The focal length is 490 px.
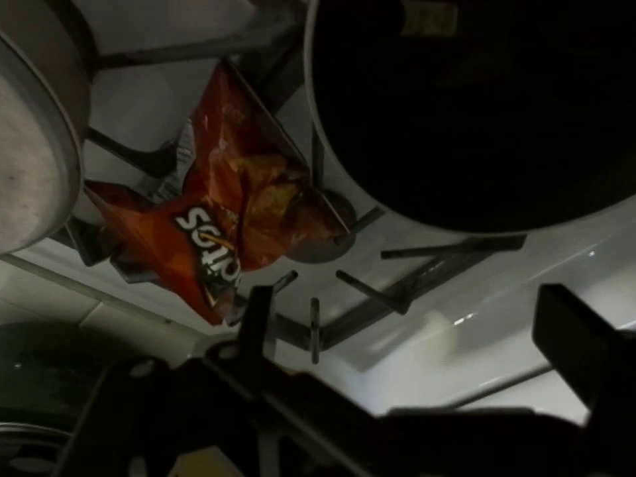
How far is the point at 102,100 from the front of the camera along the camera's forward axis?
0.986 feet

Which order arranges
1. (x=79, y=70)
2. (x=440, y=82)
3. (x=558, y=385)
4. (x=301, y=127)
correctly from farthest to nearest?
(x=558, y=385) > (x=301, y=127) > (x=440, y=82) > (x=79, y=70)

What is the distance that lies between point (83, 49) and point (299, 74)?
0.124m

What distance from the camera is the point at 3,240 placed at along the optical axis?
0.807 feet

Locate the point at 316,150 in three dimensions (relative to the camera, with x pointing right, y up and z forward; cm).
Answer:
(-0.1, 5.4, 30.1)

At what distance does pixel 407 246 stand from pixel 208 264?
18.5cm

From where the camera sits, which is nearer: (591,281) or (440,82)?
(440,82)

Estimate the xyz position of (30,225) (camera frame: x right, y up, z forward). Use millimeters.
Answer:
(-141, 6, 239)

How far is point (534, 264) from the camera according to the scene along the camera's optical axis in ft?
1.282

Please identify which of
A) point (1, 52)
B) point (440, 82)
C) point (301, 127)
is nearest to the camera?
point (1, 52)

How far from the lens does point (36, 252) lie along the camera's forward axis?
0.392 meters

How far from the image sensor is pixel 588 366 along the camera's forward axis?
130mm

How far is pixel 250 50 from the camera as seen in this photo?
25.0 centimetres

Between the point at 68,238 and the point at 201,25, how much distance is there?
203mm

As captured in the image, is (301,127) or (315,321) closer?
(301,127)

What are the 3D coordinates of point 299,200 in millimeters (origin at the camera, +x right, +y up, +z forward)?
(-11, 23, 295)

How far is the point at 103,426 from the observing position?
0.296 ft

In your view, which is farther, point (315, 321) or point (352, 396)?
point (352, 396)

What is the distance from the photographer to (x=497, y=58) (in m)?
0.261

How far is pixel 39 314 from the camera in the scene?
440 mm

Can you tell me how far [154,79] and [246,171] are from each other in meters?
0.088

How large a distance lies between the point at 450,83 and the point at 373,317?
253mm
